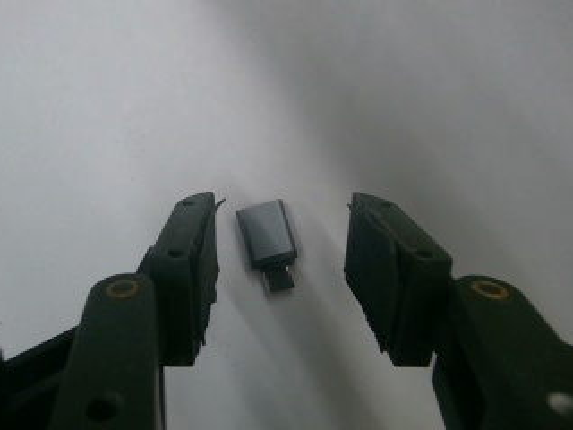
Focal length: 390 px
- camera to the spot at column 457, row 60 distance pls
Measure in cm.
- Maybe 13.8 cm.
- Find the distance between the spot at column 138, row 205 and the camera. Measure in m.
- The spot at column 138, row 205 sits about 0.126 m away.
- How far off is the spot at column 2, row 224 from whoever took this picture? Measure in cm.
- About 12.4 cm.
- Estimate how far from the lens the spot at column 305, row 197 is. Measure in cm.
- Somewhere near 12.8 cm.
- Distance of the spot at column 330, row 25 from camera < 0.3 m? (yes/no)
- yes
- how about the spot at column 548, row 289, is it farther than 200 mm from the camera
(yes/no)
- no
